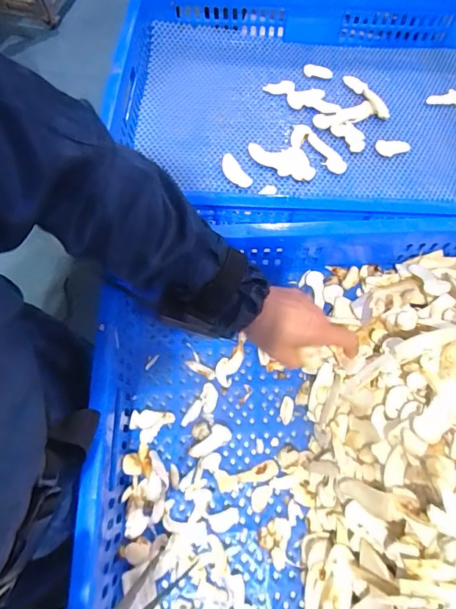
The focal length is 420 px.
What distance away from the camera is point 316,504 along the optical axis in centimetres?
46.2

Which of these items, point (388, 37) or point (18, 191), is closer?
point (18, 191)

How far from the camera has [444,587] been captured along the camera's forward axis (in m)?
0.370

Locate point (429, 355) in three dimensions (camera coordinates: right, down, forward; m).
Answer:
(0.202, 0.048, 0.423)

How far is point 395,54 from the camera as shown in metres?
0.627

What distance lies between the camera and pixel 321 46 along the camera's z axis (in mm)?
642

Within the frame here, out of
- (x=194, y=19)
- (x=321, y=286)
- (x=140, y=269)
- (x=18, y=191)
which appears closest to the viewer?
(x=18, y=191)

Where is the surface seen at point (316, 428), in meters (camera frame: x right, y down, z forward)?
(0.096, 0.127, 0.472)

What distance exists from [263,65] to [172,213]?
1.441 feet

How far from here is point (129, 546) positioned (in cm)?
46.0

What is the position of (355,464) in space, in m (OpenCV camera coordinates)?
(0.123, 0.148, 0.429)

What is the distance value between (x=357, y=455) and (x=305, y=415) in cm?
7.8

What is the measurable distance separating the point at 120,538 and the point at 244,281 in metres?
0.279

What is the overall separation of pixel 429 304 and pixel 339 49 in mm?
467

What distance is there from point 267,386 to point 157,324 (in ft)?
0.498

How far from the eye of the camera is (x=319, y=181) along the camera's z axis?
0.574 metres

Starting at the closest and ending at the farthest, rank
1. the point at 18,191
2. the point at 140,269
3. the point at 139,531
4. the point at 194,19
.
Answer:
the point at 18,191
the point at 140,269
the point at 139,531
the point at 194,19

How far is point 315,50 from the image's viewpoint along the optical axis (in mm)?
638

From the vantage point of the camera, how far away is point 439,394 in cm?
39.6

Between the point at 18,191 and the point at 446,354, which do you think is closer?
the point at 18,191

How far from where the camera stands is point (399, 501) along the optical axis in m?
0.388

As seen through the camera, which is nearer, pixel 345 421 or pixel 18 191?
pixel 18 191

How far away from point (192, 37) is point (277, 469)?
25.66 inches
